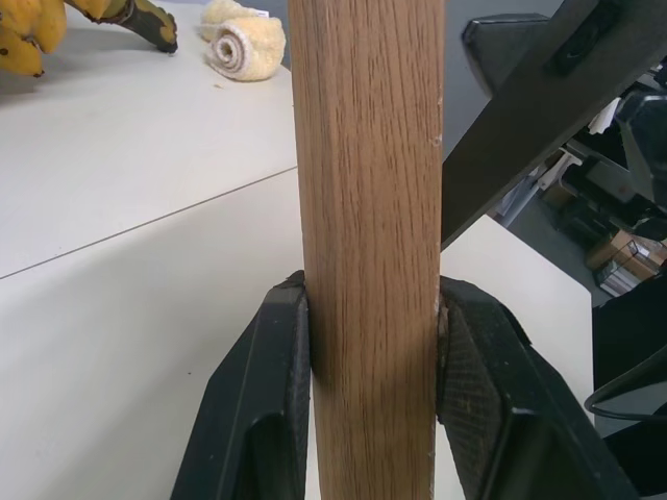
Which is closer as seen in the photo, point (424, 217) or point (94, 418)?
point (424, 217)

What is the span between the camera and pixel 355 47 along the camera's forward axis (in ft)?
0.255

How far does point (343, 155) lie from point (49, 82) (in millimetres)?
407

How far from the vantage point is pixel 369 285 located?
0.266 feet

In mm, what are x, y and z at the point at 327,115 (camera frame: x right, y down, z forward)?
(-1, -26, 79)

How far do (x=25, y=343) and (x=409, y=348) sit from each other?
210 mm

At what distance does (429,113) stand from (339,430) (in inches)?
2.72

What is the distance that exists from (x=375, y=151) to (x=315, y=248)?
0.023 m

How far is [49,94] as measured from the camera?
35.4cm

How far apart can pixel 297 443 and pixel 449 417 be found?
3.2 centimetres

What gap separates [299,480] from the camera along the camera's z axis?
0.068m

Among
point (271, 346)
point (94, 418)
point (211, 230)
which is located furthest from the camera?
point (211, 230)

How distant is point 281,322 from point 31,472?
16.8cm

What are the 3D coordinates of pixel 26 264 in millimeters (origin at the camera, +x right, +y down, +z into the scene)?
(-175, 8, 233)

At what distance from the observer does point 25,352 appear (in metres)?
0.201

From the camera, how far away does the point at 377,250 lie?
0.081 meters

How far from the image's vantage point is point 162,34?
502 mm

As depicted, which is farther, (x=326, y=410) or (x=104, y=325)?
(x=104, y=325)

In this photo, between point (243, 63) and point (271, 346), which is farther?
point (243, 63)

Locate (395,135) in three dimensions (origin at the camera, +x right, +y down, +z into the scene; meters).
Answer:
(0.012, -0.022, 0.080)

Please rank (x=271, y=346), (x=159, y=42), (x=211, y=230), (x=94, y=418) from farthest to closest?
(x=159, y=42) → (x=211, y=230) → (x=94, y=418) → (x=271, y=346)

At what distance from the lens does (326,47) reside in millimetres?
77

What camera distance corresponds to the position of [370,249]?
8.1 centimetres
